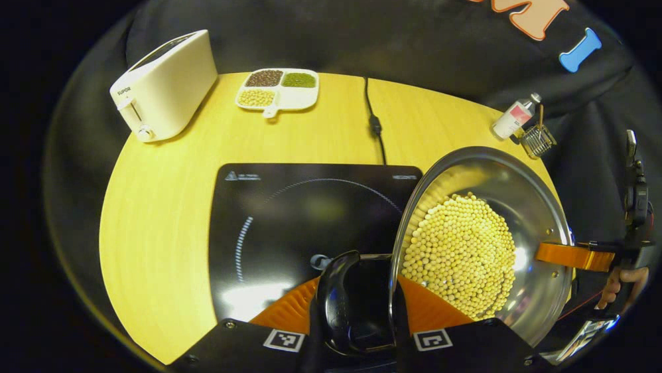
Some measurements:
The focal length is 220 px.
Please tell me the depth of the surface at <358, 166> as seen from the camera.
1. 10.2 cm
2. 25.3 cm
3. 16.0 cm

2. 25.3 cm

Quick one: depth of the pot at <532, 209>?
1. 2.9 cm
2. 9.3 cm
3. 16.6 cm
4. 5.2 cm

3. 16.6 cm

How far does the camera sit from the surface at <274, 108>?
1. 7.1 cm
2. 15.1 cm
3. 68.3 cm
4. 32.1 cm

4. 32.1 cm

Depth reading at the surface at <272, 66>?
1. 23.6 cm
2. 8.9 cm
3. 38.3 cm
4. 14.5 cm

3. 38.3 cm

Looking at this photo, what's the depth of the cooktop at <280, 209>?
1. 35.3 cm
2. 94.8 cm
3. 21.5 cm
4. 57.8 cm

3. 21.5 cm

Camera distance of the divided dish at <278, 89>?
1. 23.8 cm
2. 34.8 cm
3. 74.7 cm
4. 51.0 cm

2. 34.8 cm

